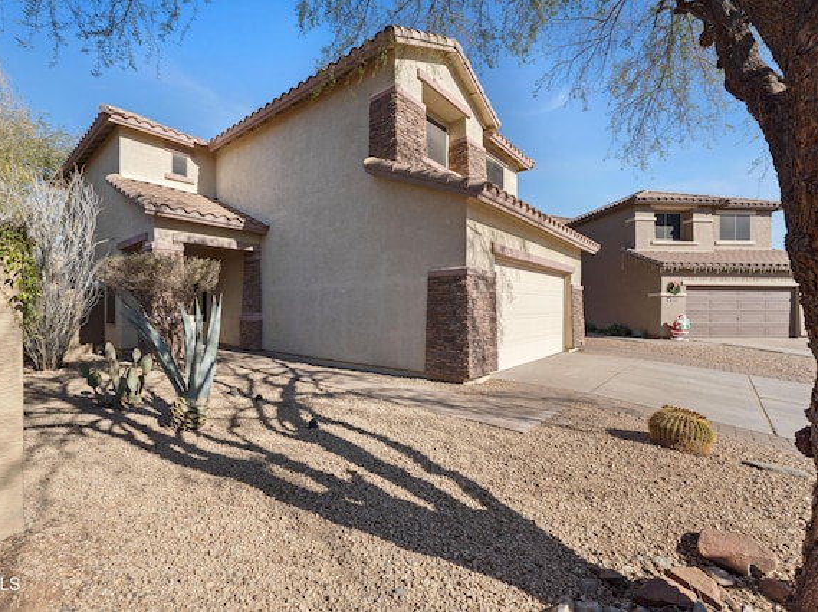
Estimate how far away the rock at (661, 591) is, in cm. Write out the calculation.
Opposite edges: (633, 594), (697, 598)
Real size ≈ 37.3 cm
Size in the image = √((697 - 633)² + (598 - 594)²) = 64 px
Focal length ≈ 390 px
Distance = focal length × real size / size in the image = 390 × 37.3 / 64 = 227.3 cm
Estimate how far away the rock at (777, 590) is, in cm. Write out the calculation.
Opposite edges: (756, 584), (792, 595)
Real size ≈ 22.8 cm
Size in the image = √((792 - 756)² + (595 - 584)²) = 38 px
Distance = focal length × real size / size in the image = 390 × 22.8 / 38 = 234.0 cm
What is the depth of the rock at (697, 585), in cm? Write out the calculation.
Opposite edges: (669, 568), (724, 605)
Real size ≈ 40.1 cm
Size in the image = √((724 - 669)² + (605 - 568)²) = 66 px
Distance = focal length × real size / size in the image = 390 × 40.1 / 66 = 237.0 cm
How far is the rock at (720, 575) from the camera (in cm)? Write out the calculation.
Opposite edges: (707, 567), (734, 585)
Real size ≈ 21.4 cm
Size in the image = √((734 - 707)² + (585 - 567)²) = 32 px
Distance = focal length × real size / size in the image = 390 × 21.4 / 32 = 260.8 cm
